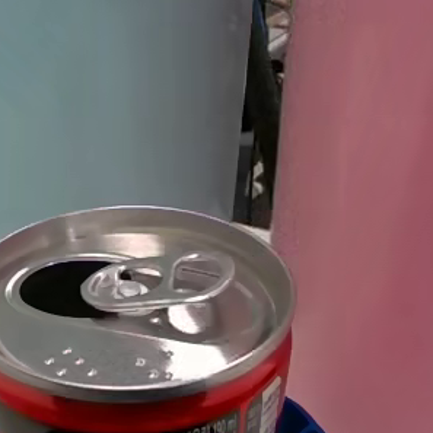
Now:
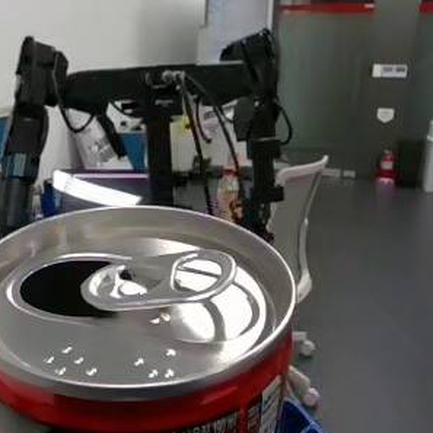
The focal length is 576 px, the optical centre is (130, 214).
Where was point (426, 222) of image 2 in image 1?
out of view
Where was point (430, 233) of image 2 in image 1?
out of view
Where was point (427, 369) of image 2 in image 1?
out of view
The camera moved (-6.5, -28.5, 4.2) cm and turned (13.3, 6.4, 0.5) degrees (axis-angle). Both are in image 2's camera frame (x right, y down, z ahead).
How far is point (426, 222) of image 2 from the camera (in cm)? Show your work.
Match in image 1: out of view, so can't triangulate
Depth ≈ 477.1 cm
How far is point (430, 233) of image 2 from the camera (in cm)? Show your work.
Match in image 1: out of view, so can't triangulate
Depth ≈ 444.7 cm
